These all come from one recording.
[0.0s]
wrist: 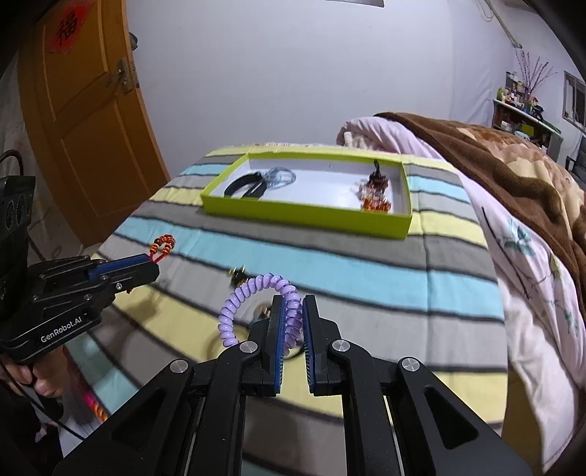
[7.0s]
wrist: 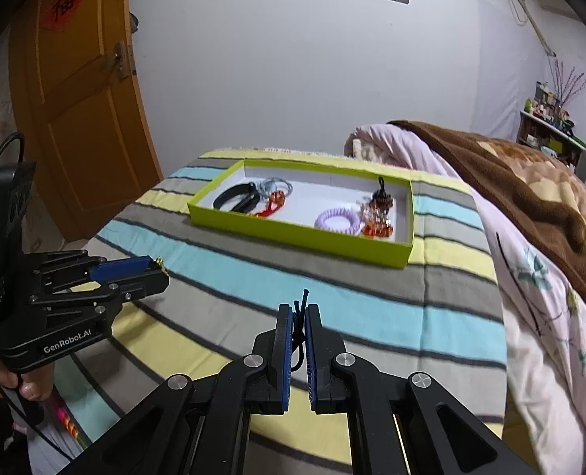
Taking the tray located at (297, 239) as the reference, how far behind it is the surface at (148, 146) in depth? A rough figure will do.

25 inches

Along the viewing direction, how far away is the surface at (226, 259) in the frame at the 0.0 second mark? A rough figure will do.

10 inches

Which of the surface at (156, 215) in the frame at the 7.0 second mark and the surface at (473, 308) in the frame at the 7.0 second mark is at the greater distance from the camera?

the surface at (156, 215) in the frame at the 7.0 second mark

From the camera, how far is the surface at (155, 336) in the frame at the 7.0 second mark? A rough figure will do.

8 inches

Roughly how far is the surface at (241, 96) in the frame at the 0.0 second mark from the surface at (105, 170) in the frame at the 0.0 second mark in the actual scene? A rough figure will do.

35 inches

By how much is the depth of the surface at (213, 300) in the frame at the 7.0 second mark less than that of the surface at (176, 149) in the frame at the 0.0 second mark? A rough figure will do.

38 inches

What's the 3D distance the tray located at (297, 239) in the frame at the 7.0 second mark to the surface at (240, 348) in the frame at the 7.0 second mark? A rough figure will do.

5 inches

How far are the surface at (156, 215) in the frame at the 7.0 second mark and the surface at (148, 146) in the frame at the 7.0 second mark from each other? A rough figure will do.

31 inches

